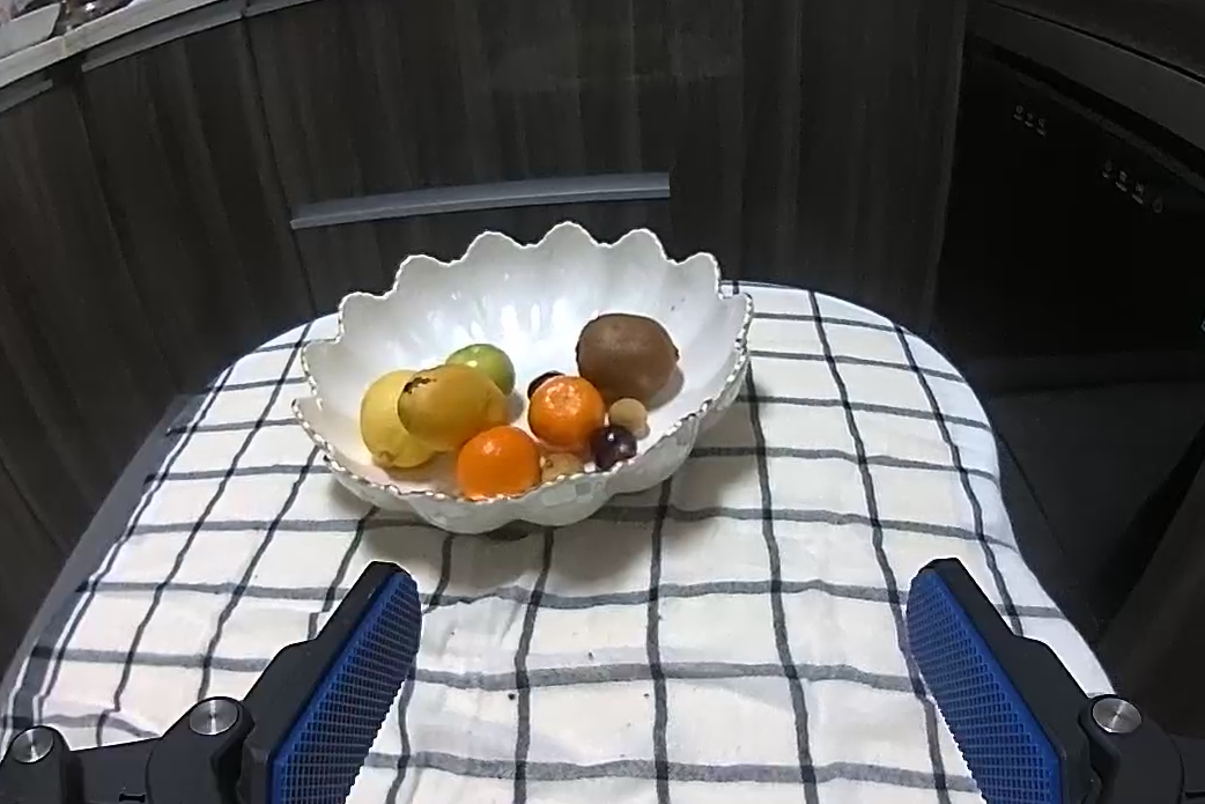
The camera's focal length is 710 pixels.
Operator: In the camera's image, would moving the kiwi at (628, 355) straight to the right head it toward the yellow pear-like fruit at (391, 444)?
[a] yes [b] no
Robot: [b]
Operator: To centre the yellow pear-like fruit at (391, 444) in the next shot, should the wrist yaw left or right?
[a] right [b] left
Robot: [b]
